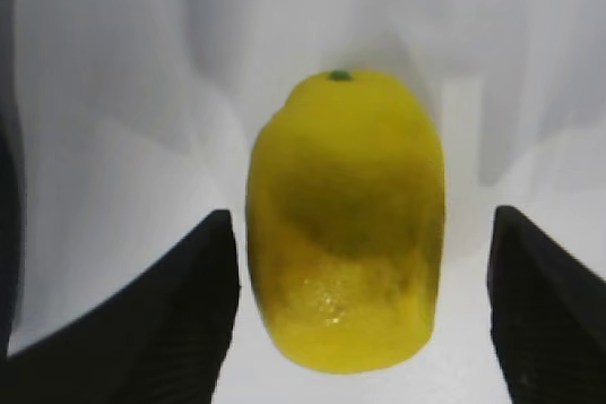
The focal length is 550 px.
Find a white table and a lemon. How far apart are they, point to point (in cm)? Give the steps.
White table: pixel (564, 50), depth ≈ 14.0 cm
Lemon: pixel (345, 224), depth ≈ 11.3 cm
Offset across the image ≈ 6.7 cm
Depth offset = 14.0 − 11.3 = 2.7 cm
Straight-line distance = √(offset across the image² + depth offset²) = √(6.7² + 2.7²) = 7.2 cm
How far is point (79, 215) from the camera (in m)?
0.168
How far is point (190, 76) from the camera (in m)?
0.154
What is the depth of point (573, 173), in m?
0.147
